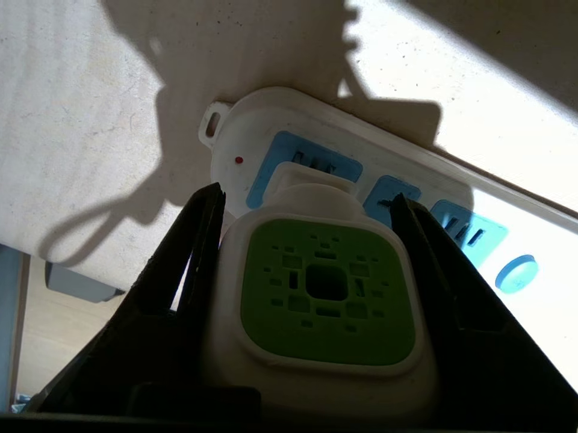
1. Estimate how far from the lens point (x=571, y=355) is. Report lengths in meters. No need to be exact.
0.25
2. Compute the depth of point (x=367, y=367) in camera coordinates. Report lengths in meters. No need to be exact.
0.07
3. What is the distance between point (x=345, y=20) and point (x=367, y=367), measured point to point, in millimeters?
128
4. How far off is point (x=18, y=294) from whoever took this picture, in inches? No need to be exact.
49
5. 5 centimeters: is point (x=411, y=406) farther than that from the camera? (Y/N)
Y.
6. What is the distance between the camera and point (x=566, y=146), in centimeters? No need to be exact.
18
